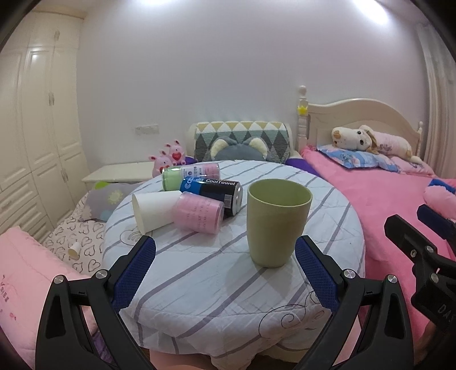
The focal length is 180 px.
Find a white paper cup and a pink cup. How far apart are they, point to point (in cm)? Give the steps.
White paper cup: pixel (152, 208), depth ≈ 25.8 cm
Pink cup: pixel (195, 212), depth ≈ 25.9 cm
Difference across the image ≈ 6.9 cm
Depth difference = 25.9 - 25.8 = 0.1 cm
Total distance = √(difference across the image² + depth difference²) = √(6.9² + 0.1²) = 6.9 cm
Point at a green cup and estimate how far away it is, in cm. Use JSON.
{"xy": [270, 221], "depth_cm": 17.5}
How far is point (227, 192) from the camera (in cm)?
30.2
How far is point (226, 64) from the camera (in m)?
1.078
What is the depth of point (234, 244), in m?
0.254
